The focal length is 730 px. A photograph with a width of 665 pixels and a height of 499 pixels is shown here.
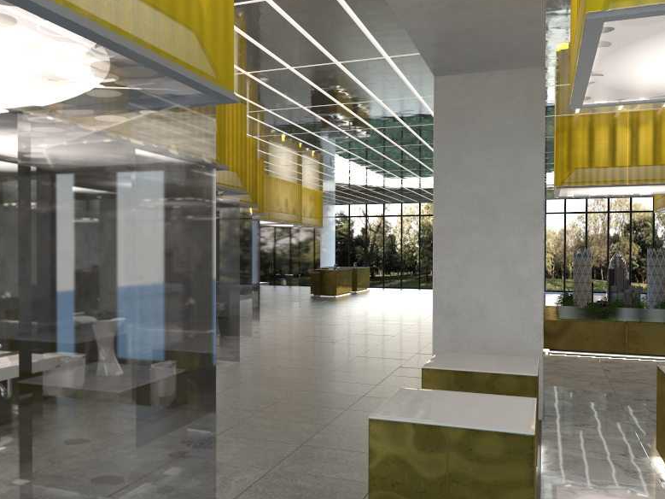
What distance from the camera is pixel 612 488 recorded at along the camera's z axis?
28.1 feet

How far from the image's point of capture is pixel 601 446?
10396 millimetres

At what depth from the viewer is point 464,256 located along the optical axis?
12159mm

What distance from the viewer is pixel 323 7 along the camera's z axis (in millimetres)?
10209

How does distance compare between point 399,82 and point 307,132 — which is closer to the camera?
point 399,82

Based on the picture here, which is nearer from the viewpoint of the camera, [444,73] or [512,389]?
[512,389]

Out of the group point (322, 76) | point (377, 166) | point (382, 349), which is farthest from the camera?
point (377, 166)

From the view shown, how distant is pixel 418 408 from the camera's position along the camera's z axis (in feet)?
22.2

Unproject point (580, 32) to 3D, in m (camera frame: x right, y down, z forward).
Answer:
(1.90, -1.70, 6.24)

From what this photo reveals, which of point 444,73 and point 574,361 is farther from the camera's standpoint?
point 574,361

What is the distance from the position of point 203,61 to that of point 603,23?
284 centimetres

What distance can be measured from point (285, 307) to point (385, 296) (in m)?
10.2

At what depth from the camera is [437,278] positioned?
40.2 ft

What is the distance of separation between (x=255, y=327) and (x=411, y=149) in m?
7.76

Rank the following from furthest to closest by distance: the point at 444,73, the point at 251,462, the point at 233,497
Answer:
the point at 444,73, the point at 251,462, the point at 233,497

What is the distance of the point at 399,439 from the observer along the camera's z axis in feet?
20.6

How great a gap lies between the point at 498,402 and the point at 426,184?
31.0m

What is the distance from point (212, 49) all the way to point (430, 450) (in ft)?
12.3

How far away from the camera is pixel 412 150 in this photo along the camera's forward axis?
25207 millimetres

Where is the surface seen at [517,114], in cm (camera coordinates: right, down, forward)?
(277, -206, 1197)

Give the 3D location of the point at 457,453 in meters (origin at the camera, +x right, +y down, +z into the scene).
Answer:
(0.97, 1.65, 6.16)

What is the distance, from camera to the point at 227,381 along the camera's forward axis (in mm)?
14103

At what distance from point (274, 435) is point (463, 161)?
5.29 m
